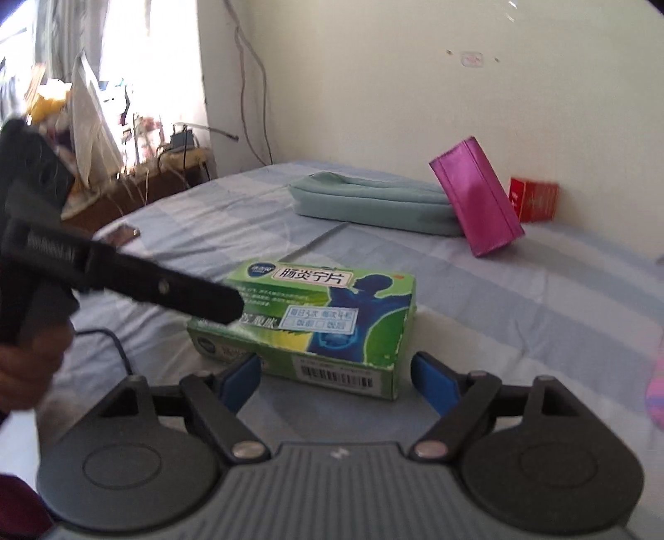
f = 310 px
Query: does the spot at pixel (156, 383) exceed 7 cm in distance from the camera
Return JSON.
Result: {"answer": true}
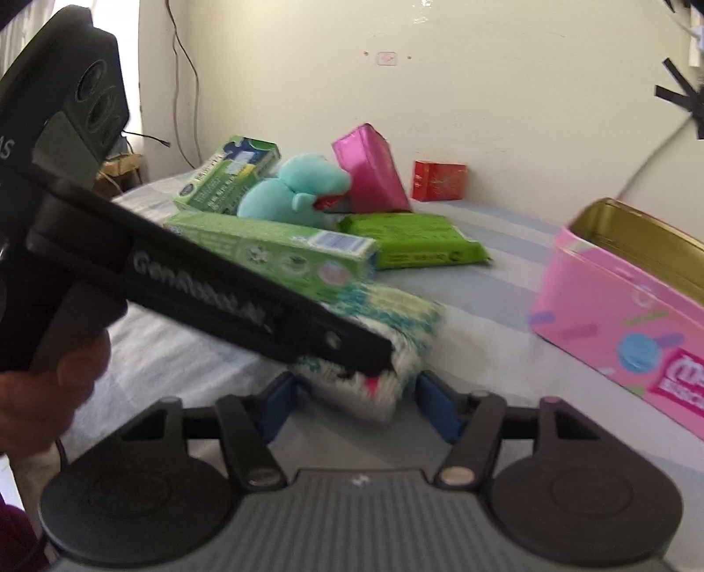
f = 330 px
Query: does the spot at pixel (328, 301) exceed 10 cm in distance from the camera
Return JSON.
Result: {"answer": true}
